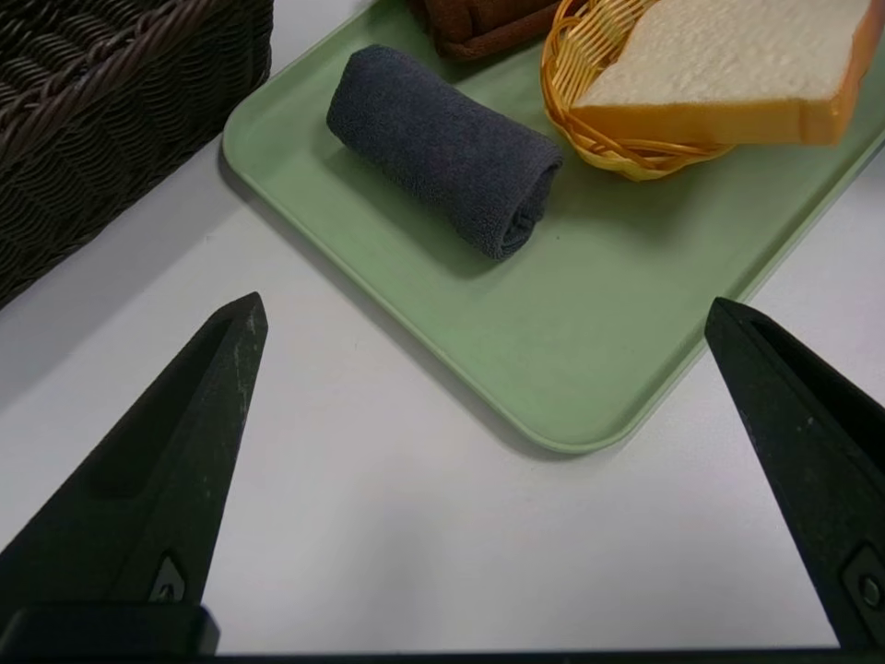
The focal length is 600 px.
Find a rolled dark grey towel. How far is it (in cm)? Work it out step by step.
Location: (443, 148)
Endpoints: (336, 89), (543, 212)
Span in pixels = √((543 − 336)² + (212 − 89)²) = 241 px
Physical span ≈ 11.7 cm
Depth = focal length × physical span / span in pixels = 600 × 11.7 / 241 = 29.1 cm
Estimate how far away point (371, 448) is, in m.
0.27
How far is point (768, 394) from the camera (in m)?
0.10
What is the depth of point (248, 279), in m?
0.30
